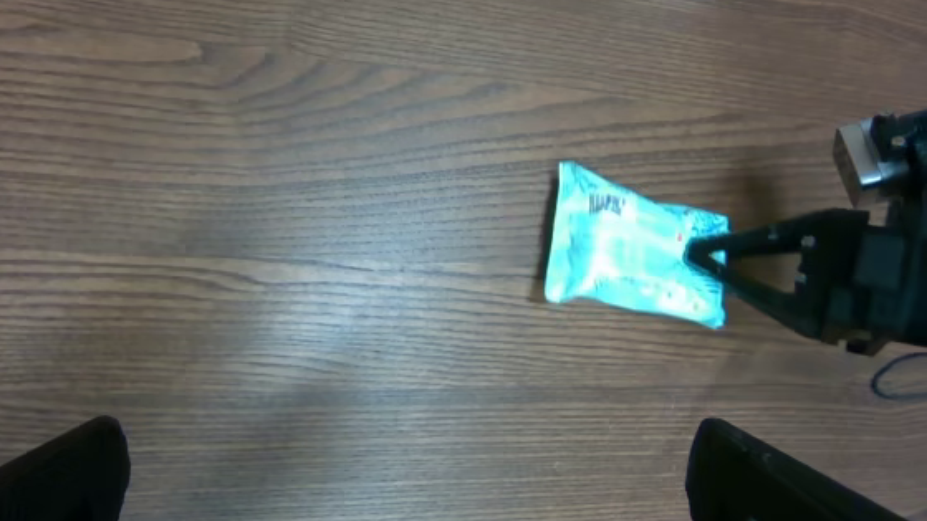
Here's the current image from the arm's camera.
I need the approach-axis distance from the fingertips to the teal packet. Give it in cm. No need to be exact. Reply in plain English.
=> Along the gripper's pointing direction, the teal packet lies ahead of the fingertips by 24 centimeters.
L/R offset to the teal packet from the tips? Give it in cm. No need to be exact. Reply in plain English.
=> With respect to the gripper tips, the lateral displacement of the teal packet is 14 centimeters to the right.
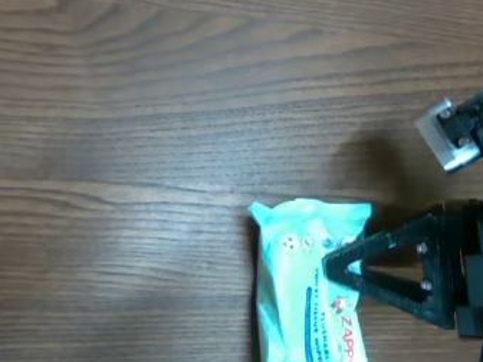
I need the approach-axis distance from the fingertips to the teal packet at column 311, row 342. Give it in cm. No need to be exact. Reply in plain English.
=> Along the gripper's pointing direction, the teal packet lies ahead of the fingertips by 14 centimeters.
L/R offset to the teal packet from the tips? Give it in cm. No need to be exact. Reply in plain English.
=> With respect to the gripper tips, the lateral displacement of the teal packet is 5 centimeters to the right.
